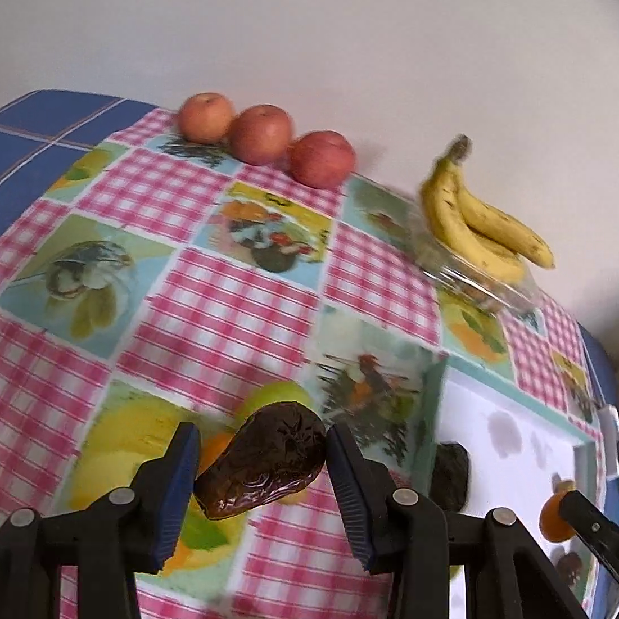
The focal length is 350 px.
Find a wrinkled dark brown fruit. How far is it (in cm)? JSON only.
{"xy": [276, 452], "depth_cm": 10.9}
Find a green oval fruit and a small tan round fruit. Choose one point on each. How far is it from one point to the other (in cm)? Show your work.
Green oval fruit: pixel (279, 391), depth ~ 20.3 cm
Small tan round fruit: pixel (204, 117), depth ~ 33.8 cm
Gap across the image ~ 29.8 cm
Depth gap = 33.8 - 20.3 = 13.5 cm
Total distance = sqrt(gap across the image**2 + depth gap**2) = sqrt(29.8**2 + 13.5**2) = 32.7 cm
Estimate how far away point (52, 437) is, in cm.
18.2
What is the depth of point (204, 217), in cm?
30.0
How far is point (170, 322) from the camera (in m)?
0.243
